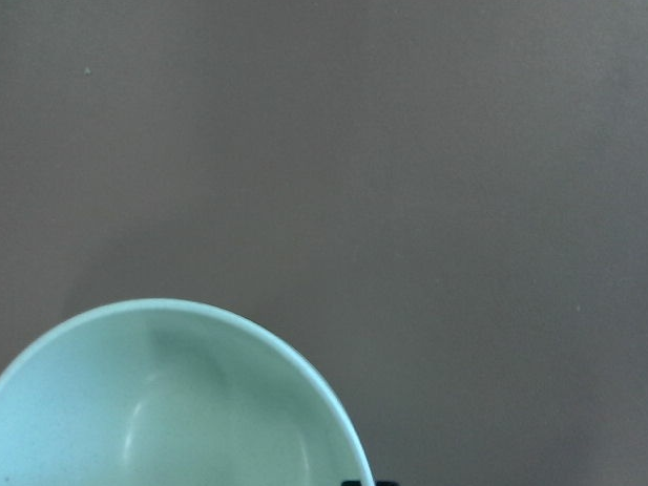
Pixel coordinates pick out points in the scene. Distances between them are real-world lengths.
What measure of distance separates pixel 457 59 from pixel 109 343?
0.579ft

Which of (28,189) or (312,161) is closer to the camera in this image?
(312,161)

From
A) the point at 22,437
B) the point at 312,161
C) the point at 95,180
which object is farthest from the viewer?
the point at 95,180

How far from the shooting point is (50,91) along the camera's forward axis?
24.4cm

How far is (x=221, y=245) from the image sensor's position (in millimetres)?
215

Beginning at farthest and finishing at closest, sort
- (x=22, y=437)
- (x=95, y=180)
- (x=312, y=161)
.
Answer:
(x=95, y=180) → (x=312, y=161) → (x=22, y=437)

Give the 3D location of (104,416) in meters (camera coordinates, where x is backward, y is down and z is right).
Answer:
(-0.186, 0.066, -0.084)

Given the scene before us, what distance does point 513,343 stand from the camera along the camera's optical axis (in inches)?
7.27

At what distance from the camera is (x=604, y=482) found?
6.80 inches

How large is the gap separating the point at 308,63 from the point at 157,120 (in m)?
0.076

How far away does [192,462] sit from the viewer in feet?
0.630

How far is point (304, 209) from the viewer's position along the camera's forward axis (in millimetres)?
208

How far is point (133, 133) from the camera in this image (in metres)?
0.230

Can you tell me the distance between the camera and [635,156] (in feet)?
0.595

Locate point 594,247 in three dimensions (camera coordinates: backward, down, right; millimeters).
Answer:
(-181, 2, 102)

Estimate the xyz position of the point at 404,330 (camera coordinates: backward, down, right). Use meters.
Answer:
(-0.194, 0.035, 0.032)

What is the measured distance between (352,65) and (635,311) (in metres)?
0.148

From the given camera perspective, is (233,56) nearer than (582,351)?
No

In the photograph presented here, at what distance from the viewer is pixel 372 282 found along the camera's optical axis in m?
0.199

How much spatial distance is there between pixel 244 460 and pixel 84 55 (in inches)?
8.08

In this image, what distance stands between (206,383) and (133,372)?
0.091 feet

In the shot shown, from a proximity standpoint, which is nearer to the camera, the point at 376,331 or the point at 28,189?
the point at 376,331

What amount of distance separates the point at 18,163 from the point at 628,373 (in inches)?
11.26
